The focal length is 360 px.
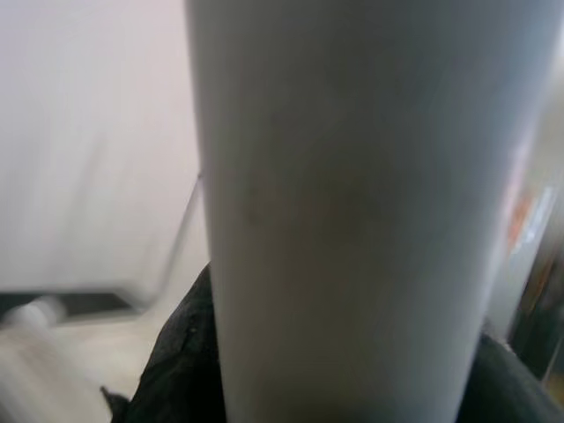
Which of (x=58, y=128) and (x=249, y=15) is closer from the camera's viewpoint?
(x=249, y=15)

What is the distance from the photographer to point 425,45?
6.0 centimetres

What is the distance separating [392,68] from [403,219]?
2.7 cm

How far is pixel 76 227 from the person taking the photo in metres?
0.825

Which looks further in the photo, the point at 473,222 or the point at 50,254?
the point at 50,254

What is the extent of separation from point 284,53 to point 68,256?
3.041 feet

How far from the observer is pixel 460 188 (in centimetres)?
6.8

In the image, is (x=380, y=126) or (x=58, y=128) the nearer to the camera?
(x=380, y=126)

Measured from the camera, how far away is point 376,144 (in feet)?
0.215

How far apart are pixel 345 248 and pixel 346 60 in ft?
0.114

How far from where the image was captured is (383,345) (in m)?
0.079

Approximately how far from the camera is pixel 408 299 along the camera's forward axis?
74mm

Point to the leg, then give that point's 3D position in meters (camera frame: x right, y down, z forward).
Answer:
(345, 212), at (0.012, 0.000, 0.070)

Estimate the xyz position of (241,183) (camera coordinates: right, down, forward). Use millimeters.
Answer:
(-9, -6, 74)

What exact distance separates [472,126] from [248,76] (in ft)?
0.137

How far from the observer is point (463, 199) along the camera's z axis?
6.9 centimetres

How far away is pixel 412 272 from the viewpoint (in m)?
0.072

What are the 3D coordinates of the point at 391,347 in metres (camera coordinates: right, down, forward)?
(0.023, 0.030, 0.079)
